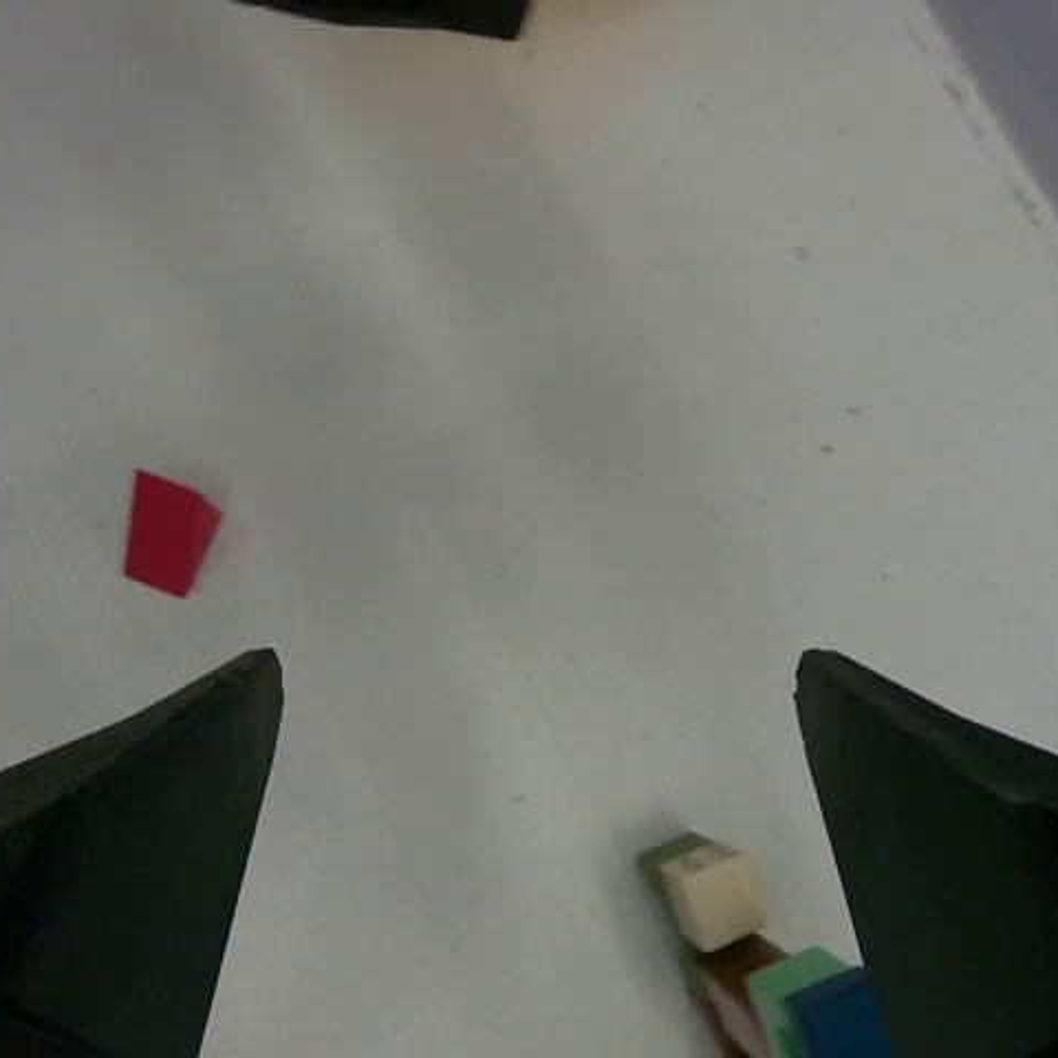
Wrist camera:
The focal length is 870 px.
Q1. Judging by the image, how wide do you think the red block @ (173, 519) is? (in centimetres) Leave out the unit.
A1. 3.3

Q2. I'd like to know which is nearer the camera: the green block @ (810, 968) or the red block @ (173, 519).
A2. green block

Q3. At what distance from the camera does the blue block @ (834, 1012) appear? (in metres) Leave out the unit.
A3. 0.257

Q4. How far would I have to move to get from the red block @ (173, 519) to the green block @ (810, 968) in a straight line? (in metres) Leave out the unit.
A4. 0.303

